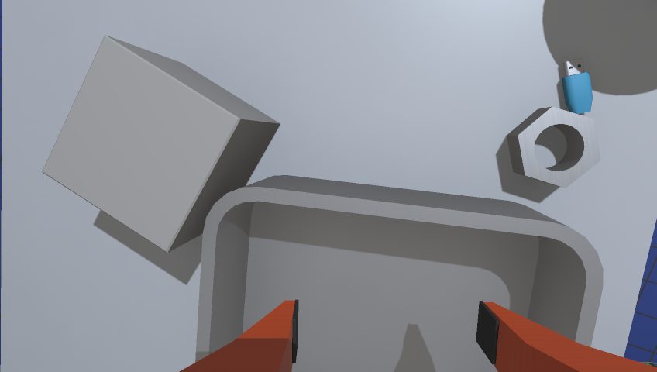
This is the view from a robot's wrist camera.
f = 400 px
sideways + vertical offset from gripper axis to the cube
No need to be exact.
9 centimetres to the left and 6 centimetres up

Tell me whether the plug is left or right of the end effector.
Right

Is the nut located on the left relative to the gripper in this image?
No

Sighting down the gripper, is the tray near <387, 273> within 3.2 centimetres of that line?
Yes

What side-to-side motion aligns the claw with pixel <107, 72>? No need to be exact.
11 centimetres to the left

